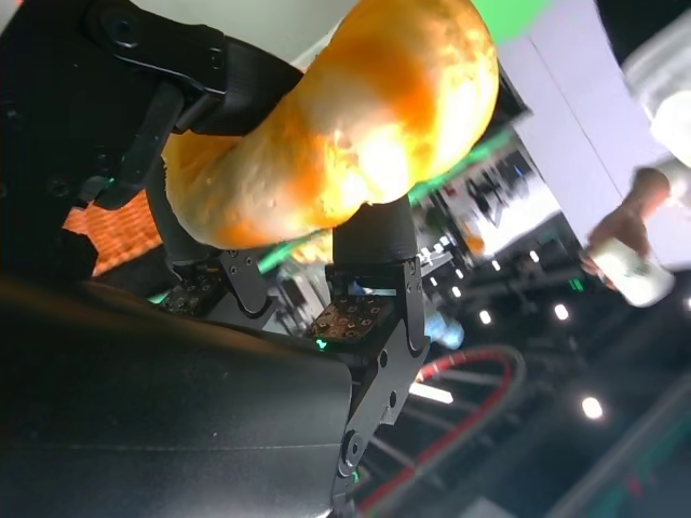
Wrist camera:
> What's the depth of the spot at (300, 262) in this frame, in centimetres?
96.9
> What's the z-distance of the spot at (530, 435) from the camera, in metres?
3.296
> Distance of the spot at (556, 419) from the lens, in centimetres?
329.1
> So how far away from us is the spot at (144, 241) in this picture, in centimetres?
39.0
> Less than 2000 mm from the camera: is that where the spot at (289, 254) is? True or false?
True
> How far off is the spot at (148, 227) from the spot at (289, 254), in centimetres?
54.4
